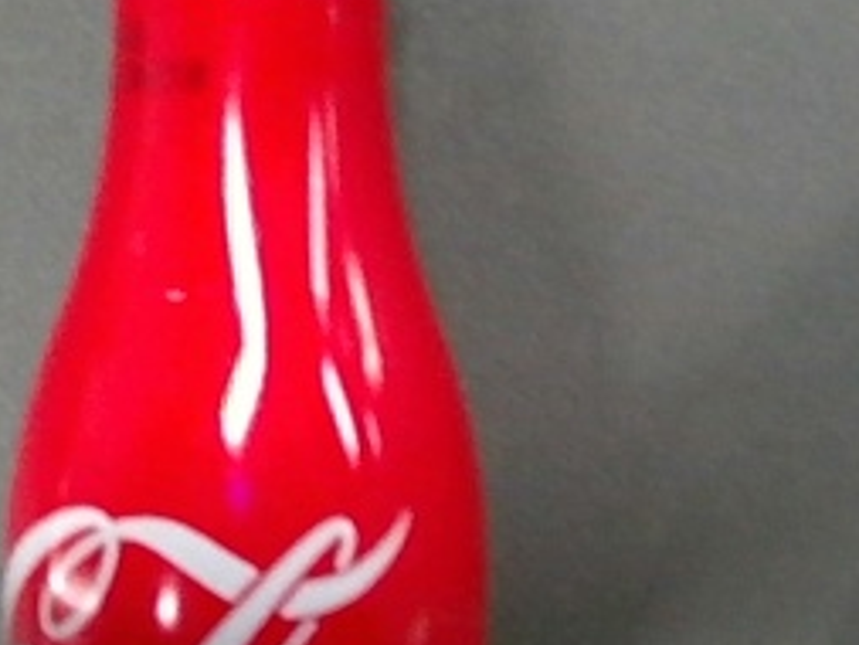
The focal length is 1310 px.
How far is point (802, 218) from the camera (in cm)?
16.3
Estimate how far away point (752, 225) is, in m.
0.163
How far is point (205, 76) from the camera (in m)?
0.122
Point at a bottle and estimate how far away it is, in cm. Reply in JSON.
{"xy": [249, 514], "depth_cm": 11.8}
